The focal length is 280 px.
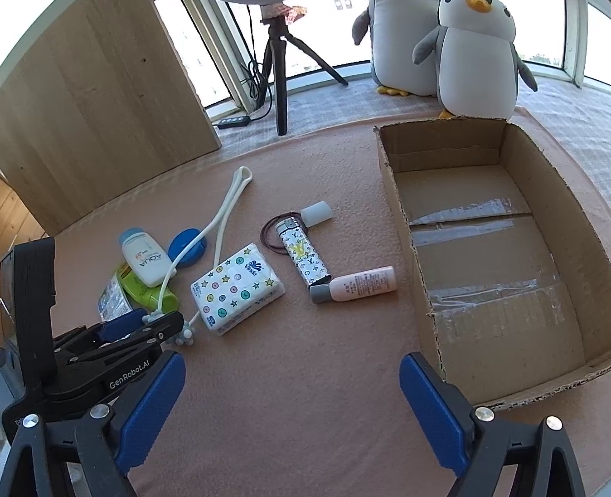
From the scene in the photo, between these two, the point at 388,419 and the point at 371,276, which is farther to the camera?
the point at 371,276

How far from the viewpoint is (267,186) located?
343 mm

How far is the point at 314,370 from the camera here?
0.204 m

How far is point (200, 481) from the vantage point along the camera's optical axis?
16.2 cm

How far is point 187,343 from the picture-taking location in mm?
237

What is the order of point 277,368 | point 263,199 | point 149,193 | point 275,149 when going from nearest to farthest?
1. point 277,368
2. point 263,199
3. point 275,149
4. point 149,193

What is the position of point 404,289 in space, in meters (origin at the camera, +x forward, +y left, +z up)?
(0.223, -0.084, -0.033)

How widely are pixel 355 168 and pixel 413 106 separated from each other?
18.5cm

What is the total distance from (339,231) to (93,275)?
1.273 ft

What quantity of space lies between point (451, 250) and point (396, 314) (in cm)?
7.8

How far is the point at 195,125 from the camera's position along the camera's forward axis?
40.6 cm

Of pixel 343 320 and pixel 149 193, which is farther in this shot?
pixel 149 193

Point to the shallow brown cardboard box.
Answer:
(399,197)

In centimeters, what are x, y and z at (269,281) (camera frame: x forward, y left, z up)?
(23.2, 3.1, -2.7)

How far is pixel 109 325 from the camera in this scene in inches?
7.66

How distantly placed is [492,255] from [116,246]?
1.633ft

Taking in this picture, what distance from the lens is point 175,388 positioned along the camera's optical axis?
0.298ft

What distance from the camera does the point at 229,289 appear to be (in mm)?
234
